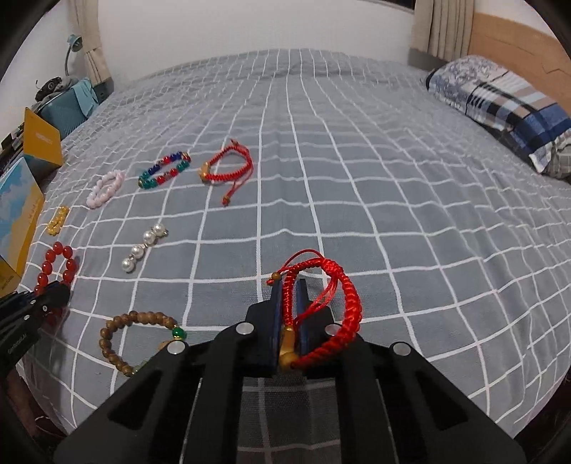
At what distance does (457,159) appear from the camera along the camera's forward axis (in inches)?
9.81

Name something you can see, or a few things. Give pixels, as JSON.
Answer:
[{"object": "red braided cord bracelet", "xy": [348, 296]}]

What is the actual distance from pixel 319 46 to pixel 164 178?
42.48 inches

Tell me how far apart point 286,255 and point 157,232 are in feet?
0.376

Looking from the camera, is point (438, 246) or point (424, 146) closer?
point (438, 246)

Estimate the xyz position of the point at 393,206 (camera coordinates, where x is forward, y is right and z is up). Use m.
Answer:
(0.193, 0.097, 0.025)

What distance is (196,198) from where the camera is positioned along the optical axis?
19.9 cm

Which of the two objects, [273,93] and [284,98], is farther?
[273,93]

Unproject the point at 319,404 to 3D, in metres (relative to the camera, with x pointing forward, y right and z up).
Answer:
(0.087, 0.014, -0.089)

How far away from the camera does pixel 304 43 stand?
2.582 ft

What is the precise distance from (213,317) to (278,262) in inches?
2.30

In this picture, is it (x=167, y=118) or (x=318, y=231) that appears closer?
(x=318, y=231)

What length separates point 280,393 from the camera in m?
0.091

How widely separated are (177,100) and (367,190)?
0.670 m

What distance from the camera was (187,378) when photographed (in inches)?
2.23

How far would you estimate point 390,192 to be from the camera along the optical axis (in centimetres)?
20.5

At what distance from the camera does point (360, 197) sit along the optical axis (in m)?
0.200

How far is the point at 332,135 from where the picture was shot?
28.4cm
